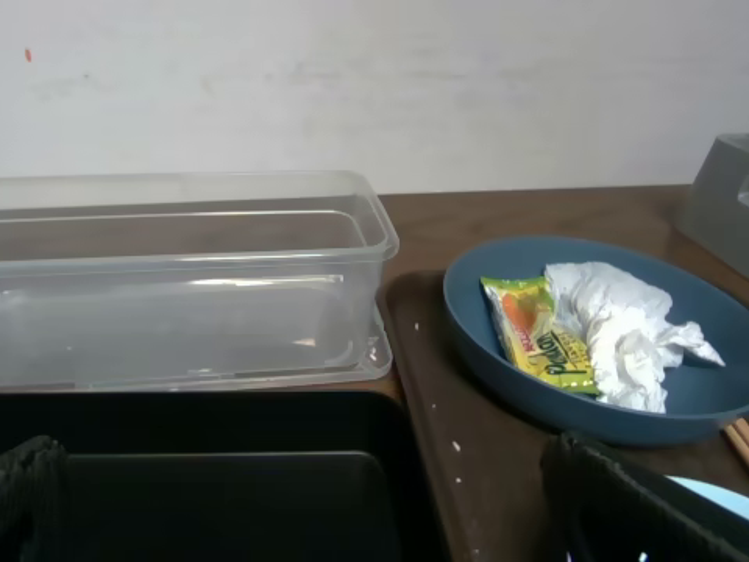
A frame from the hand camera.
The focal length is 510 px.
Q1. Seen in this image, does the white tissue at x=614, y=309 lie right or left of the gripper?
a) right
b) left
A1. a) right

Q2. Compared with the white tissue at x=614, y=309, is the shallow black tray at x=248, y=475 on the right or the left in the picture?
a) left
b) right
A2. a) left

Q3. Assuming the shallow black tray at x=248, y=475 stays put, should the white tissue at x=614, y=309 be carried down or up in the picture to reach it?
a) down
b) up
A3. a) down

